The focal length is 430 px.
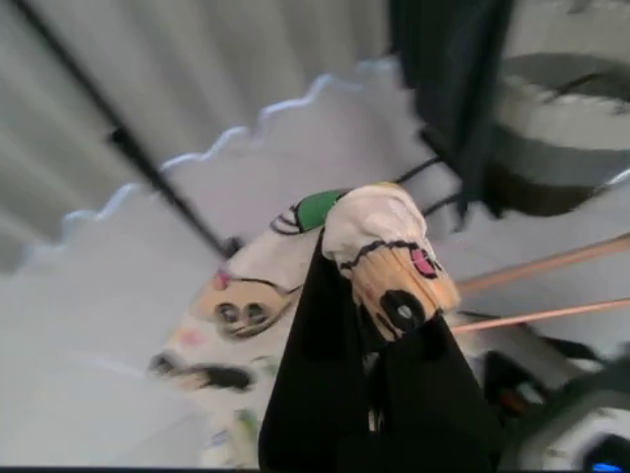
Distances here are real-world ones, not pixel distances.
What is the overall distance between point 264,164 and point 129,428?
0.902 meters

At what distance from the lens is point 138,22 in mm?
1094

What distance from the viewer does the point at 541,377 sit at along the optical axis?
83.4 cm

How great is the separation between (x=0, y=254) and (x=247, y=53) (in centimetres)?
102.8

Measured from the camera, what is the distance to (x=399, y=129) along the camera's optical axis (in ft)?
4.762

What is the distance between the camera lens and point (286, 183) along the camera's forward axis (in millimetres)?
1435

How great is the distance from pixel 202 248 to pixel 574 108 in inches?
42.03

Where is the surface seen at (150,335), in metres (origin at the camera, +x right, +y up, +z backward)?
(-0.490, -0.296, -1.269)

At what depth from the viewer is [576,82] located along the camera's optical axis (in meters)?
1.149

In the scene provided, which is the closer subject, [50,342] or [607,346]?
[607,346]

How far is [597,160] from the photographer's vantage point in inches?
37.62

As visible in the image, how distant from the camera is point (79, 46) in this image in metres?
1.081

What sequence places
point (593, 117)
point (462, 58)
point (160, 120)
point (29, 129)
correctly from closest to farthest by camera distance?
point (462, 58)
point (593, 117)
point (29, 129)
point (160, 120)

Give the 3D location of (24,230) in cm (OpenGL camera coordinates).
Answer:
(-92.7, 1.9, -135.5)

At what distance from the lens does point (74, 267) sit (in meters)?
1.414

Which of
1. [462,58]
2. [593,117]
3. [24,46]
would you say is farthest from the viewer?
[24,46]

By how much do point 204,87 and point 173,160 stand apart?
12.08 inches

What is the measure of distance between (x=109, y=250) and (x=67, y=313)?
23.4 cm

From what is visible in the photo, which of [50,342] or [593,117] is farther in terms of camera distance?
[50,342]

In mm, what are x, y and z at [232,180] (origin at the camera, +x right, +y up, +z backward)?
(-281, 192, -1476)

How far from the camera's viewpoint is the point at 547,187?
3.535 feet

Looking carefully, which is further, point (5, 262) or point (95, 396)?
point (5, 262)

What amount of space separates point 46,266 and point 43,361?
1.079 feet
